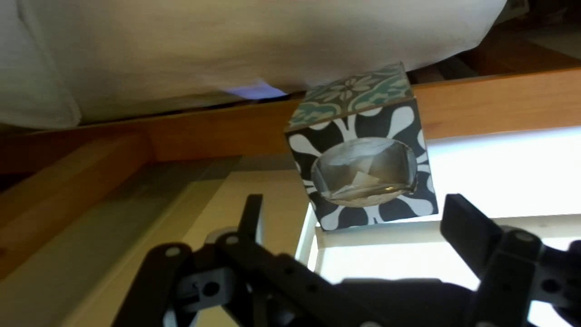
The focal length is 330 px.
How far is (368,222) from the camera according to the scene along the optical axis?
12.60 inches

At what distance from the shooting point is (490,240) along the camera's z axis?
0.411ft

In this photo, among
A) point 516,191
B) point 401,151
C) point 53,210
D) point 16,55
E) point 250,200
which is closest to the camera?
point 250,200

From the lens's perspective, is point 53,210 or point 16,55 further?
point 16,55

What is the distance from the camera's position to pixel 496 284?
85 millimetres

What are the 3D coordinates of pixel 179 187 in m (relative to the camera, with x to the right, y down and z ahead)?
(-0.190, 0.038, 0.558)

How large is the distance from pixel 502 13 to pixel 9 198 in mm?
1303

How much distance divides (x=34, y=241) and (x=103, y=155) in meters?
0.128

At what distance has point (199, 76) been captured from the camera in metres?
0.533

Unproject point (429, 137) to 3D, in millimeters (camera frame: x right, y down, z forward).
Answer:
(162, -33, 395)

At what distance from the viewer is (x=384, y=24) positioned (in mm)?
444

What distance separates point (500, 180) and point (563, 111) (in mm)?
111

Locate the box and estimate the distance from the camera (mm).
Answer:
[363, 124], 271 mm

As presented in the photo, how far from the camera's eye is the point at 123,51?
537 mm

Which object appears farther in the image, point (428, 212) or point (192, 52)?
point (192, 52)

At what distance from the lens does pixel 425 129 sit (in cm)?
39.1

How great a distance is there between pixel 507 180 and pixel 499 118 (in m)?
0.107

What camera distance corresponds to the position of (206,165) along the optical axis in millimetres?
614
